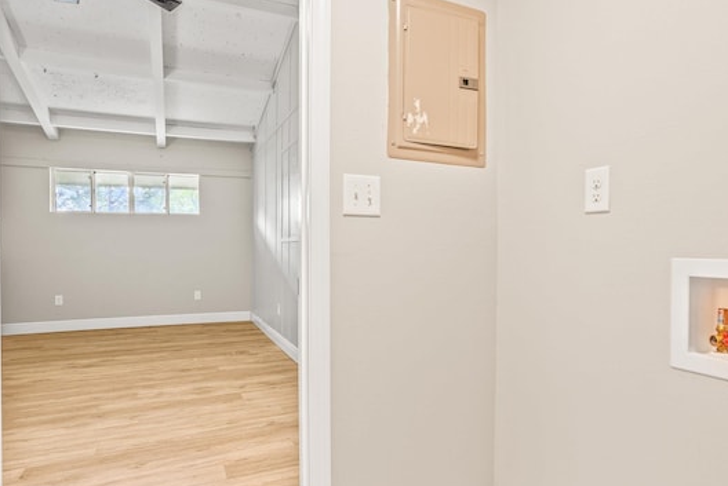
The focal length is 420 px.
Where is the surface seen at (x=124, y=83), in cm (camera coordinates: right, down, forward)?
(-259, -174, 468)

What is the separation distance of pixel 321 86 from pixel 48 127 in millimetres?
5310

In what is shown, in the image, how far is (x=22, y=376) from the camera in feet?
11.7

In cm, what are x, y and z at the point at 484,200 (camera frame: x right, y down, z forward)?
(45, -16, 152)

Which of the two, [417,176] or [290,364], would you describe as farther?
[290,364]

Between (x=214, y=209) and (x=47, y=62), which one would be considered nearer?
(x=47, y=62)

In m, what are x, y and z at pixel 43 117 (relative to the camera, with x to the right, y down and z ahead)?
(-3.62, -1.42, 4.91)

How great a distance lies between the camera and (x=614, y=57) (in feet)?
3.70

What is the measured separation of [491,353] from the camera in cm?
153

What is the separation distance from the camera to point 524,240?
1.42 m

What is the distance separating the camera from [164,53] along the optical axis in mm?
4189

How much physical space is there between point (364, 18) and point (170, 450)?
89.7 inches

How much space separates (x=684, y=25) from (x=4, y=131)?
6.69 metres

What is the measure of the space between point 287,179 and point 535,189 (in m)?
3.20

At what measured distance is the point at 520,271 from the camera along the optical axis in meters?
1.44

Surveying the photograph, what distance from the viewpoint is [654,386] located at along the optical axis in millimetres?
1024

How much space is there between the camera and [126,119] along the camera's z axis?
214 inches

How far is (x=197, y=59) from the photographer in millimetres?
4358

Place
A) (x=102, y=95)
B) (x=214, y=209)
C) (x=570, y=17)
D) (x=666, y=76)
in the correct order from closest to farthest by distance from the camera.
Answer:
(x=666, y=76) < (x=570, y=17) < (x=102, y=95) < (x=214, y=209)

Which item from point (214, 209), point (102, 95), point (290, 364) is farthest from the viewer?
point (214, 209)

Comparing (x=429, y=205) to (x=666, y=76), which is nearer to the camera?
(x=666, y=76)

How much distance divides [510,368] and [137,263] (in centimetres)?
558

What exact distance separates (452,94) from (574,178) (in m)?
0.51
